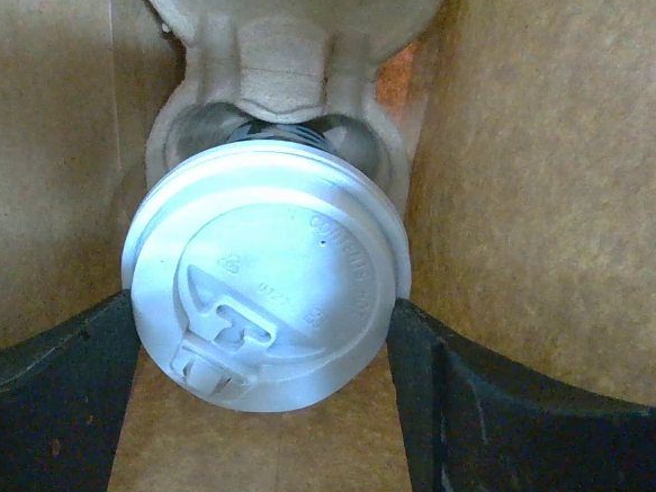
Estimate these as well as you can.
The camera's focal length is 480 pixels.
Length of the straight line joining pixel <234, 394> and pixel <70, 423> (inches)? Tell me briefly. Close to 2.1 in.
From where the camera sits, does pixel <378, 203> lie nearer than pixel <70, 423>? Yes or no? No
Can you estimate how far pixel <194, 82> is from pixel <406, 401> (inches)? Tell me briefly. I'd say 5.5 in.
